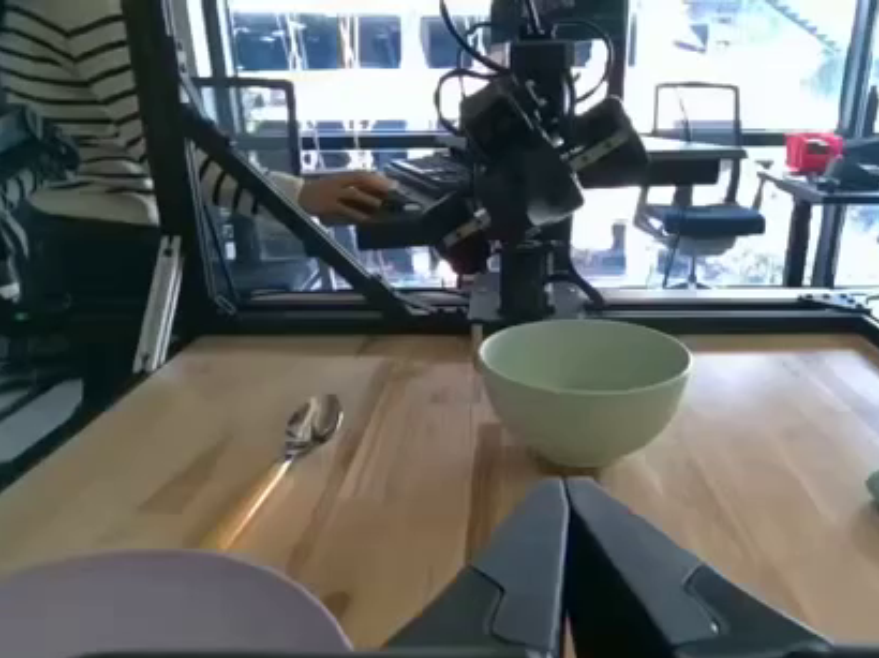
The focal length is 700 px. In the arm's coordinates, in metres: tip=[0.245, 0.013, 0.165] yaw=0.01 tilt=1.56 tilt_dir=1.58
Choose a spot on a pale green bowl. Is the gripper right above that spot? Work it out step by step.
Pale green bowl: at (584, 376)
Where the gripper would land: below the picture
Gap right in the picture ≈ 0.058 m
Gap up in the picture ≈ 0.424 m
Picture right, in the arm's axes = (cos(yaw), sin(yaw)) = (cos(0.01), sin(0.01)) = (1.000, 0.010)
Picture up, in the arm's axes = (-sin(yaw), cos(yaw)) = (-0.010, 1.000)
Move = gap right × picture right + gap up × picture up = 0.058 × (1.000, 0.010) + 0.424 × (-0.010, 1.000) = (0.054, 0.425) m
Goal = tip + move = (0.245, 0.013) + (0.054, 0.425) = (0.299, 0.438) m
Length of the move = √(0.054² + 0.425²) = 0.428 m
Lined up (within 0.02 m)? 0.428 ≥ 0.02, so no
